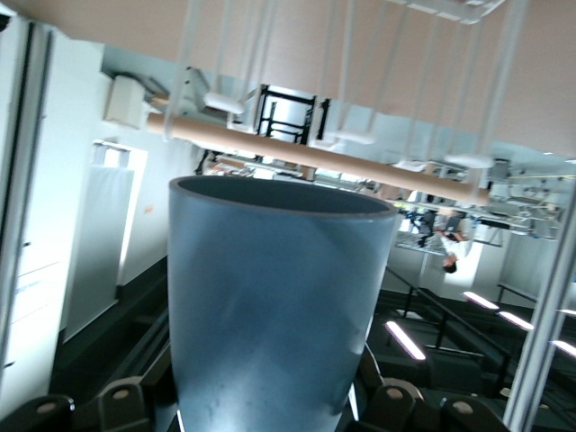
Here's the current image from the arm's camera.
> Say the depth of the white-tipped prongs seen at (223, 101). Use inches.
9.6 in
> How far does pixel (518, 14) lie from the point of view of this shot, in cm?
23.0 cm
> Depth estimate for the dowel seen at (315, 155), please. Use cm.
23.9 cm
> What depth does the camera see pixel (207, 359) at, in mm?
99 mm
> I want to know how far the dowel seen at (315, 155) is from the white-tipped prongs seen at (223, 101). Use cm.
7.5 cm
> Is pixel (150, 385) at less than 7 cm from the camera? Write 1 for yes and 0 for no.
0
